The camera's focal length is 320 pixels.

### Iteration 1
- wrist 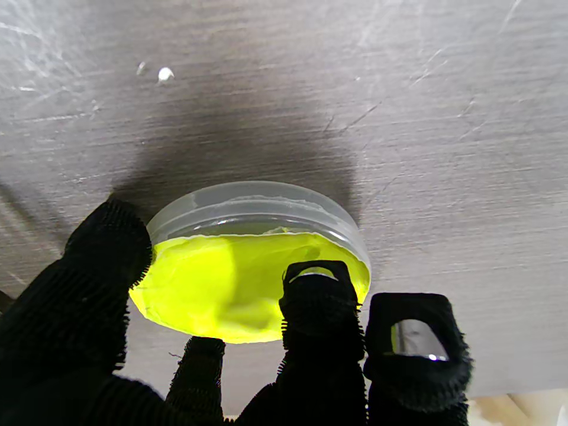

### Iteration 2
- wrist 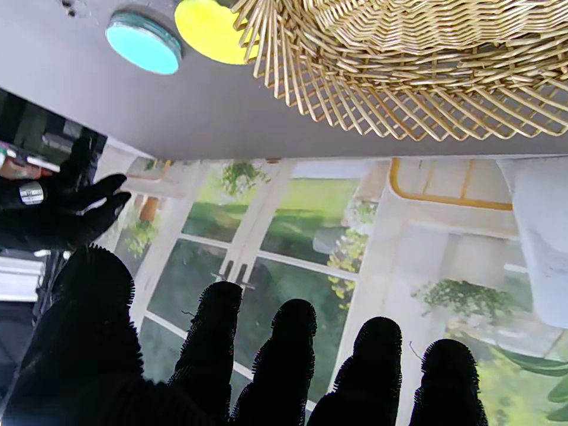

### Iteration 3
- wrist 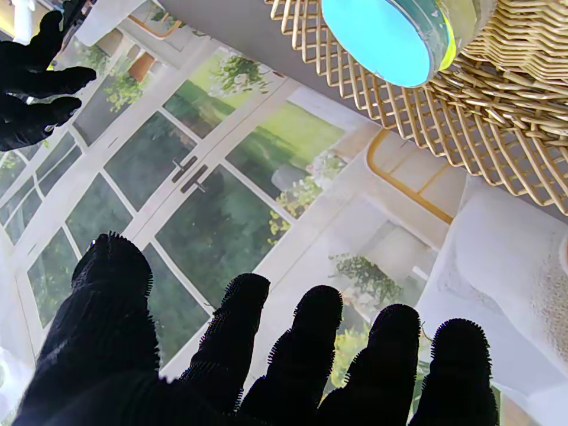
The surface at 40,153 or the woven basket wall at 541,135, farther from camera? the surface at 40,153
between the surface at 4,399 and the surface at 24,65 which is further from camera the surface at 4,399
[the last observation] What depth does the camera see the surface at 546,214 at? 17.0 inches
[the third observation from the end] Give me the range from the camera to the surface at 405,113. 3.4 inches
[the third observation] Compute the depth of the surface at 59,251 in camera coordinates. 28.0 inches
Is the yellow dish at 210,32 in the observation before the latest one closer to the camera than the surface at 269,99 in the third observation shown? yes
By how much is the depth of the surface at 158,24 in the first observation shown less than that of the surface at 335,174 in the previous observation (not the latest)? 22.2 inches
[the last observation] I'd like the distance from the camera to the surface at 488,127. 10.3 inches
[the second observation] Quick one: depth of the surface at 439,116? 11.9 inches
